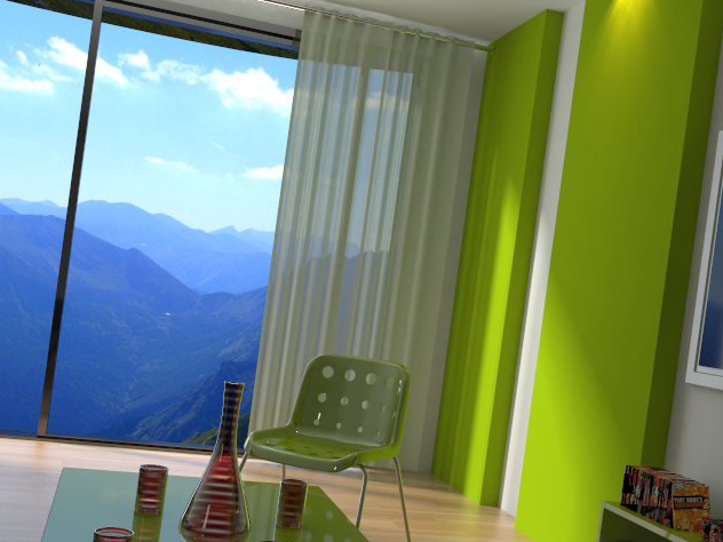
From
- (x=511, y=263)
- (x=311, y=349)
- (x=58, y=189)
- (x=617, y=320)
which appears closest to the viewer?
(x=617, y=320)

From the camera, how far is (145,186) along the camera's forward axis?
38.8 ft

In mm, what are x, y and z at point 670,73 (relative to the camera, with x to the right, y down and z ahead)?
(1211, -774, 3925)

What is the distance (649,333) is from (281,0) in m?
3.06

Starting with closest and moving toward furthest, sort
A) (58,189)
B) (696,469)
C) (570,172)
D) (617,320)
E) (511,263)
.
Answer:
(696,469), (617,320), (570,172), (511,263), (58,189)

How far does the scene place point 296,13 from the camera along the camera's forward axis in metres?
5.95

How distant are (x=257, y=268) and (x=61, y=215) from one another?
2219 mm

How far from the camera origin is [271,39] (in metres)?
5.95

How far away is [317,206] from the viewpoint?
19.3ft

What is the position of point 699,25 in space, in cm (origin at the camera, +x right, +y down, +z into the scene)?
(127, -92, 376)

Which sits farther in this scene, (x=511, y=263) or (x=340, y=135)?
(x=340, y=135)

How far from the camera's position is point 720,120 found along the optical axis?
3711 millimetres

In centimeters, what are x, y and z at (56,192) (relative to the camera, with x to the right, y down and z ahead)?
(-335, -85, 1159)

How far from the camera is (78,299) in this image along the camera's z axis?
1166 cm

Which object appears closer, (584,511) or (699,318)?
(699,318)

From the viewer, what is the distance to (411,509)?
493cm

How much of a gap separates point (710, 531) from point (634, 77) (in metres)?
2.04

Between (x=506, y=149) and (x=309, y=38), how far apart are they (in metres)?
1.28

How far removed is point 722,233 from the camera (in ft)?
11.6

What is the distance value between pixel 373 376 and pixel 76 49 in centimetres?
724

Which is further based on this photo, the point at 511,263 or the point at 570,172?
the point at 511,263

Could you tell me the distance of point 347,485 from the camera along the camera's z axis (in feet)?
17.6

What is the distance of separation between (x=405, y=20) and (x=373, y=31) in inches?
8.3
